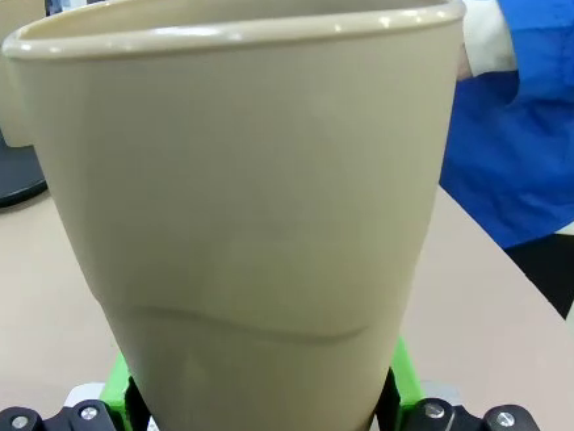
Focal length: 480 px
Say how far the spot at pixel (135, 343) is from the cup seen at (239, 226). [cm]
3.9
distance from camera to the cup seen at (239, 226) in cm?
6.2
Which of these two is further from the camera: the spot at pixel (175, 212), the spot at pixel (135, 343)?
spot at pixel (135, 343)
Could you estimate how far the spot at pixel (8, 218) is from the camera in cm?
33.0
